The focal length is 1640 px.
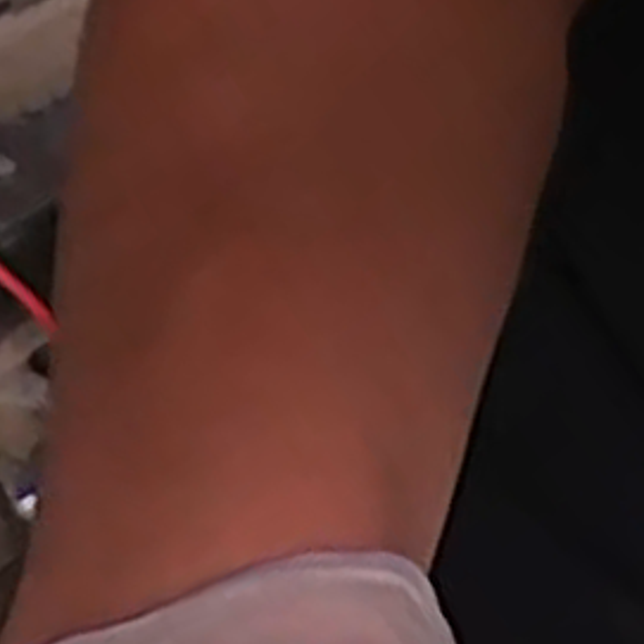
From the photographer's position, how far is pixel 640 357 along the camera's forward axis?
460 millimetres

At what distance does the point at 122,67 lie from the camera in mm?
251

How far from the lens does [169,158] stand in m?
0.23

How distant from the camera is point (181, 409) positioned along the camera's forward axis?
0.19m

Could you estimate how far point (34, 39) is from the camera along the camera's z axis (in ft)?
1.82

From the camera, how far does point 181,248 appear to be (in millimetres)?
216

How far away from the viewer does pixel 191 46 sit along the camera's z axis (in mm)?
250

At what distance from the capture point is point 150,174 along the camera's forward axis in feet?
0.75
